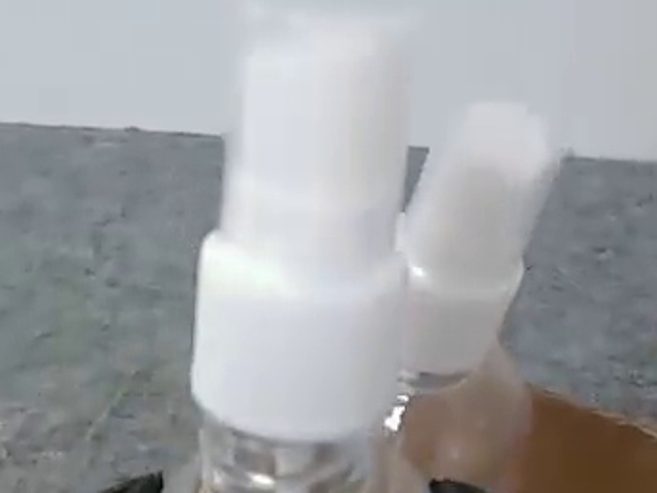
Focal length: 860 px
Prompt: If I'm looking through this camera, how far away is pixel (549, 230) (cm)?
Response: around 35 cm

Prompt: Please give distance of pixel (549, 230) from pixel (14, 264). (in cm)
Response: around 22 cm

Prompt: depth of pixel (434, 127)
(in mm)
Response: around 395 mm

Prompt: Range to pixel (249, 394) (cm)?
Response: around 9 cm

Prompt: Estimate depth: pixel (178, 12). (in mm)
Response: around 385 mm

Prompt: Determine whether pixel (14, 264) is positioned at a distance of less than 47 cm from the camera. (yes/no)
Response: yes

